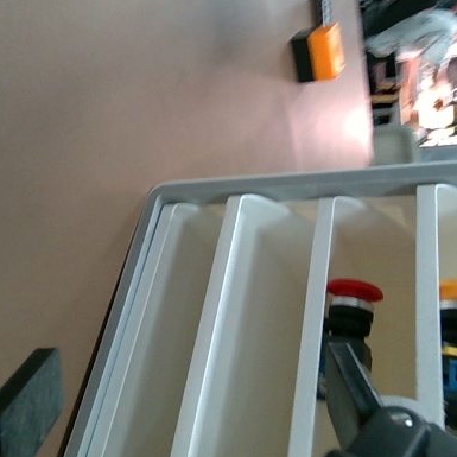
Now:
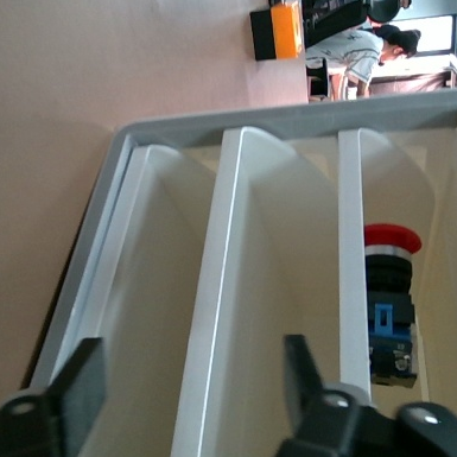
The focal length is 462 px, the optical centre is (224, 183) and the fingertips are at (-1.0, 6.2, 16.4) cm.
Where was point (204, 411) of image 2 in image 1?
[196, 423]
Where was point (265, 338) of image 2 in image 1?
[267, 355]
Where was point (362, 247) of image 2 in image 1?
[323, 302]
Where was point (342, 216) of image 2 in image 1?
[310, 275]
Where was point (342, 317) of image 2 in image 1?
[300, 360]
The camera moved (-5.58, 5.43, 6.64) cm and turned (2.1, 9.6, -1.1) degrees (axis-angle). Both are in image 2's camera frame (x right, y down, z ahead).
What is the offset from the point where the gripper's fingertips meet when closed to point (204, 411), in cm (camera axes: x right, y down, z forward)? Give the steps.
Match in image 1: (196, 423)
Lens distortion: small
Corrected for the turn = (196, 423) rotated by (-2.1, -9.6, 1.1) degrees = (110, 450)
Disparity in x = 110 - 204 = -94 px
Pixels from centre = 110 - 224 = -114 px
Depth = (focal length * move right - pixels from centre * move ahead) / disparity = (462 * (-5.58) - (-114) * 6.64) / (-94) = (-2577.96 - (-756.96)) / (-94) = -1821 / (-94) = 19.4 cm
Right of the camera = (x - centre x) * depth / focal length = (204 - 224) * 19.4 / 462 = -0.8 cm
Down from the camera = (y - centre y) * depth / focal length = (411 - 183) * 19.4 / 462 = 9.6 cm
From the fingertips = (right, down, depth) - fingertips = (-0.8, 9.6, 19.4) - (-1.0, 6.2, 16.4) = (0.2, 3.4, 3.0) cm
Between the fingers? no
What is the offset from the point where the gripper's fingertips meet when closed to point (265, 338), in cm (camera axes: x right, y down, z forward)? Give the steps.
Match in image 1: (267, 355)
Lens distortion: small
Corrected for the turn = (267, 355) rotated by (-2.1, -9.6, 1.1) degrees = (186, 374)
Disparity in x = 186 - 265 = -79 px
Pixels from centre = 186 - 224 = -38 px
Depth = (focal length * move right - pixels from centre * move ahead) / disparity = (462 * (-5.58) - (-38) * 6.64) / (-79) = (-2577.96 - (-252.32)) / (-79) = -2325.64 / (-79) = 29.4 cm
Right of the camera = (x - centre x) * depth / focal length = (265 - 224) * 29.4 / 462 = 2.6 cm
Down from the camera = (y - centre y) * depth / focal length = (338 - 183) * 29.4 / 462 = 9.9 cm
From the fingertips = (right, down, depth) - fingertips = (2.6, 9.9, 29.4) - (-1.0, 6.2, 16.4) = (3.6, 3.7, 13.0) cm
Between the fingers? no
